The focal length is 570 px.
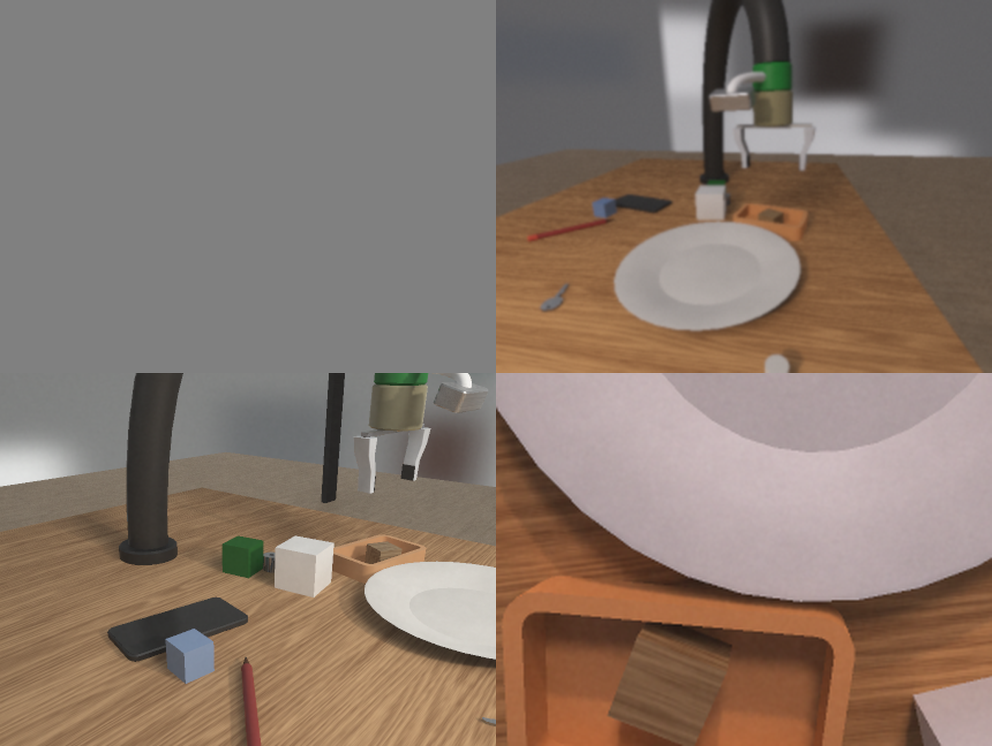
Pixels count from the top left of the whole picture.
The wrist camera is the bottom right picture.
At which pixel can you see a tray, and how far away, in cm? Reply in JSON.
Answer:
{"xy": [740, 728], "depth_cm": 24.7}

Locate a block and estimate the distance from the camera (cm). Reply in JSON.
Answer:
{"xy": [672, 682], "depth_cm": 21.2}

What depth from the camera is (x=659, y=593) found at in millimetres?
224

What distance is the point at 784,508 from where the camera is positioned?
219mm

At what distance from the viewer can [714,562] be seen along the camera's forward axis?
0.22 metres

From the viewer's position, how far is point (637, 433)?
216 mm

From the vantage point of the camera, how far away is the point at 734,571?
0.22m

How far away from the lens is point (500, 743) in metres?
0.26

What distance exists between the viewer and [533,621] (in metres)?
0.23

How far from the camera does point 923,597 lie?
0.769 ft
